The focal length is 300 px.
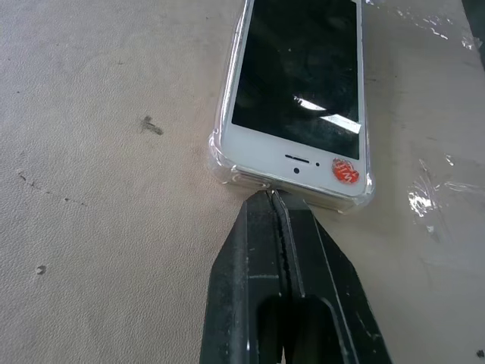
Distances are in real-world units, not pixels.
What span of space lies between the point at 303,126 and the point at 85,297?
0.286 feet

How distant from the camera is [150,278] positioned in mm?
80

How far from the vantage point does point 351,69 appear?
0.129 m

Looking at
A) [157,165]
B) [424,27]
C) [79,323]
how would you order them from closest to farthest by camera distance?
[79,323]
[157,165]
[424,27]

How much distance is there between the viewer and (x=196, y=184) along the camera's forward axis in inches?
3.82

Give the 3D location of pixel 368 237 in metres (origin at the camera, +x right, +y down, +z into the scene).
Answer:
(0.044, 0.019, 0.103)

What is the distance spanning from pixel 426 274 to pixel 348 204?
0.118 ft

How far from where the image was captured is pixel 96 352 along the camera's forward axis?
71 millimetres

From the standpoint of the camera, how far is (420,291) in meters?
0.099

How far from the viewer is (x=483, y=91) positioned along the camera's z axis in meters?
0.168

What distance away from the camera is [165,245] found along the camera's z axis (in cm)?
8.6

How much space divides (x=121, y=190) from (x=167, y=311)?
38 millimetres

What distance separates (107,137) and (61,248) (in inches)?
1.47

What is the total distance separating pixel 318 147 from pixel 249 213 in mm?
41

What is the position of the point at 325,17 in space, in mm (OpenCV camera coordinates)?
(39, -76, 137)

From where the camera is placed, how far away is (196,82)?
0.116 m

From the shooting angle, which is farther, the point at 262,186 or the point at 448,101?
the point at 448,101

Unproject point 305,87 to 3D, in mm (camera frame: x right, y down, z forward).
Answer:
(25, -38, 119)

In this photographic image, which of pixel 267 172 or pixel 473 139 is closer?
pixel 267 172

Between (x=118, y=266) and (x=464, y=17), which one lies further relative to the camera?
(x=464, y=17)

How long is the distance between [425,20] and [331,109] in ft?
0.411

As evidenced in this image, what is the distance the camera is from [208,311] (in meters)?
0.063

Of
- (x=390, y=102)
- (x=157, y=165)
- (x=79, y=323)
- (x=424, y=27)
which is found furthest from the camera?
(x=424, y=27)
